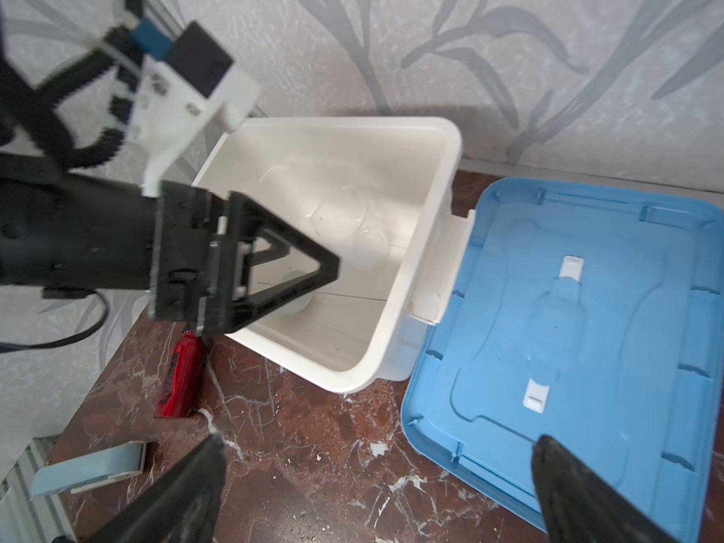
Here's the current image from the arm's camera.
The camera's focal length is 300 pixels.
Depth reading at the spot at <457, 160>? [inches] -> roughly 10.0 inches
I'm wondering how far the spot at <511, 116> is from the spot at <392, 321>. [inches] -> roughly 12.9 inches
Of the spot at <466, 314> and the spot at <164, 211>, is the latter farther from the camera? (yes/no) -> no
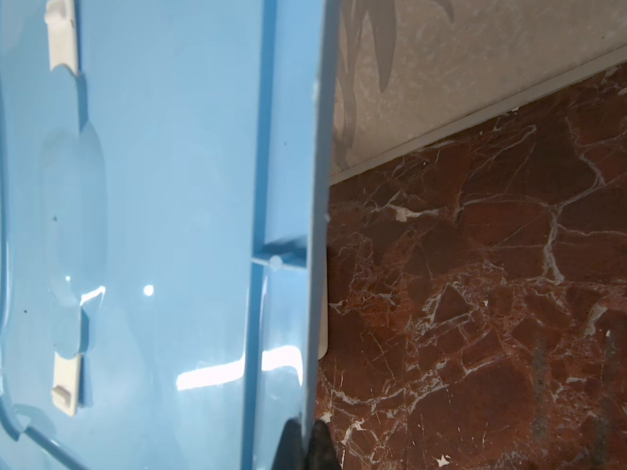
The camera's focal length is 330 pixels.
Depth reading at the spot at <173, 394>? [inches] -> roughly 4.6 inches
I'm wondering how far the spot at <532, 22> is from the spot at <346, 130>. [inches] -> roughly 10.5 inches
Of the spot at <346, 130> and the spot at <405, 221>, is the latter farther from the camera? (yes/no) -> no
